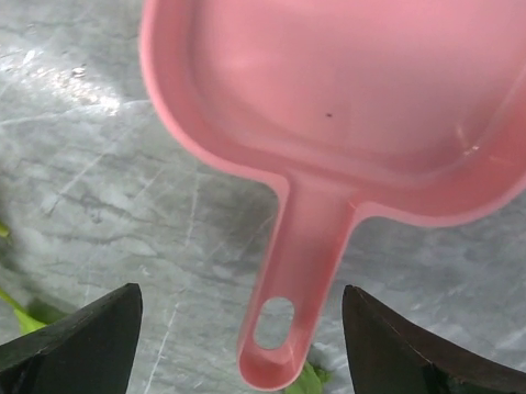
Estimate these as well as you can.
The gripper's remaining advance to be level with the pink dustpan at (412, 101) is 2.5 in.
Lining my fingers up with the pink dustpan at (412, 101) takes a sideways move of 2.5 in right.
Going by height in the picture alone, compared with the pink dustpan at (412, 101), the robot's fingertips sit lower.
